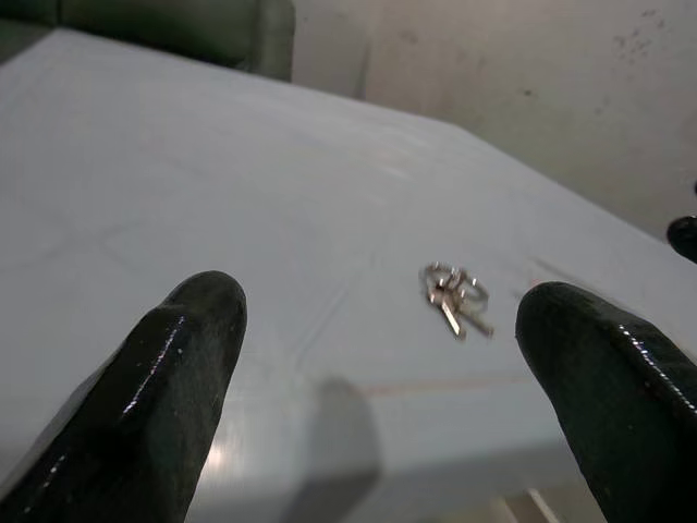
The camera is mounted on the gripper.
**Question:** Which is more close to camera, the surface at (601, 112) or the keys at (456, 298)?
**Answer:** That would be the keys at (456, 298).

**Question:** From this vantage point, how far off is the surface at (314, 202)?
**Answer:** Roughly 332 millimetres.

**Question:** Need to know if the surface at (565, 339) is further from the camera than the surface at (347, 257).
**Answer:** Nope

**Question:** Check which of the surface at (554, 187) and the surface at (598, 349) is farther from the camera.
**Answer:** The farther one is the surface at (554, 187).

